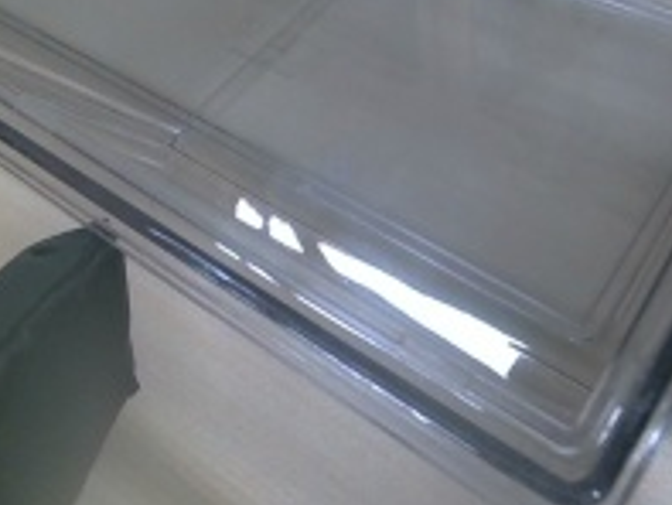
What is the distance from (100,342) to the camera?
8.8cm

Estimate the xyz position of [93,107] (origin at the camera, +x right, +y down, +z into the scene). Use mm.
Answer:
(-68, -41, 210)

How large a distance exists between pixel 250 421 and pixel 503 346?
0.055 metres

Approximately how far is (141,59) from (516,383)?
148 mm

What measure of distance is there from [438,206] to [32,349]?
120mm

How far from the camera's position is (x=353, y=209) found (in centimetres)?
18.1

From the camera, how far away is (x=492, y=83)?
19.6cm

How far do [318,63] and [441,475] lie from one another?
0.392ft

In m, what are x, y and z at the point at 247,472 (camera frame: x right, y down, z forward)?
(-0.018, 0.045, 0.154)

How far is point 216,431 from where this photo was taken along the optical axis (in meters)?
0.160

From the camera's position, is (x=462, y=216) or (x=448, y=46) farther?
(x=448, y=46)

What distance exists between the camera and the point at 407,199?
0.182 m

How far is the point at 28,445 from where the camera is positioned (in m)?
0.075

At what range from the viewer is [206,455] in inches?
6.21

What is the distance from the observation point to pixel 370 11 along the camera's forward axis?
219mm

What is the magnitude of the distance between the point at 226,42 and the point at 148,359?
100 mm

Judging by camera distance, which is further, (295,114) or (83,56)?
(83,56)

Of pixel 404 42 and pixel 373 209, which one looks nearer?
pixel 373 209

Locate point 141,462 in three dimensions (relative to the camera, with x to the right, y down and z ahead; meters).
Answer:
(-0.040, 0.044, 0.159)

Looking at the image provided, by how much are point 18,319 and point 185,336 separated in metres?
0.101

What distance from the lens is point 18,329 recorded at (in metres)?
0.072

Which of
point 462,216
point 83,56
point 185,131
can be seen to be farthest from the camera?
point 83,56

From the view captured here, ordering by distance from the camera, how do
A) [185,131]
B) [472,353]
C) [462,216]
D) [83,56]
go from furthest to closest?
1. [83,56]
2. [185,131]
3. [462,216]
4. [472,353]
